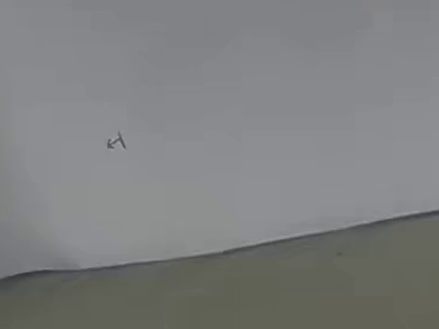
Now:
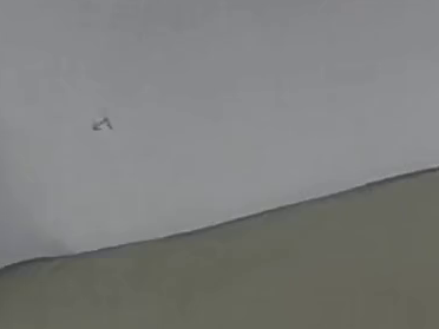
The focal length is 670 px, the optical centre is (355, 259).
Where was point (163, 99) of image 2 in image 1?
[179, 122]
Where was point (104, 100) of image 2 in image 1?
[120, 119]
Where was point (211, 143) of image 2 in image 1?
[224, 169]
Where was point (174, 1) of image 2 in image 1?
[196, 26]
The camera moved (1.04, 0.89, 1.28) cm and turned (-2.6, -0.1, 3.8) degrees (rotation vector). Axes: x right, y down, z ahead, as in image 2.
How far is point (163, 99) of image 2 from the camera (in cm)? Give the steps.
In image 1: (179, 122)
Lens distortion: too large to triangulate
Depth ~ 133.1 cm
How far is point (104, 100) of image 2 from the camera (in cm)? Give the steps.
In image 1: (120, 119)
Lens distortion: too large to triangulate
Depth ~ 135.5 cm
